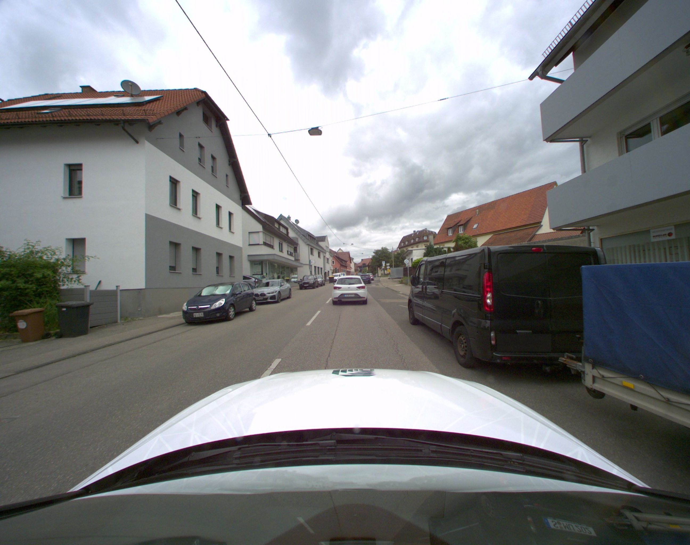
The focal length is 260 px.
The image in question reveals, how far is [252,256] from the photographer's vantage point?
27658mm

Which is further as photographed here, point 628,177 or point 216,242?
point 216,242

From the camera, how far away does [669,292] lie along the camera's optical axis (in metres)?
1.87

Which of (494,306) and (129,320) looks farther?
(129,320)

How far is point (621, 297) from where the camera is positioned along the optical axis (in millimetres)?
2166

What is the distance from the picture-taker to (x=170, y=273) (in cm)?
1258

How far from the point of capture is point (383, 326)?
7.33 metres

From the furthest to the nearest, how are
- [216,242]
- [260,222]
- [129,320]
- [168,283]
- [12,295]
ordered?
[260,222], [216,242], [168,283], [129,320], [12,295]

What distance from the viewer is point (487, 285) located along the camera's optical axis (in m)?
3.63

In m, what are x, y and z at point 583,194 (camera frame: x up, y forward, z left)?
(1.93, 6.64, -6.00)

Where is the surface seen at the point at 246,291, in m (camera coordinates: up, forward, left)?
(-0.91, 11.65, 4.69)

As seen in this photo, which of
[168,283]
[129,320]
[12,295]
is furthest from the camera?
[168,283]

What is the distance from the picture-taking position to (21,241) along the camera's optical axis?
437 inches

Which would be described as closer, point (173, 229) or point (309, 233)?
point (173, 229)

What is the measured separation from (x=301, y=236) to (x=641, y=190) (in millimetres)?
43682

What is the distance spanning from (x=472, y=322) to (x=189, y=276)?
14.7m

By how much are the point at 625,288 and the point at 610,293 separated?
0.12 meters

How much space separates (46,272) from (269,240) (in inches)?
875

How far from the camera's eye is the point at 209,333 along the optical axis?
7562 mm

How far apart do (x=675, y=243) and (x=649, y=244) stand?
440mm

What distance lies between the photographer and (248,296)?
11788mm

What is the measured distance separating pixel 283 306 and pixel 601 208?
12.5 meters

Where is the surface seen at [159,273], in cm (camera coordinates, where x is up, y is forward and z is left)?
(-10, 1185, 873)
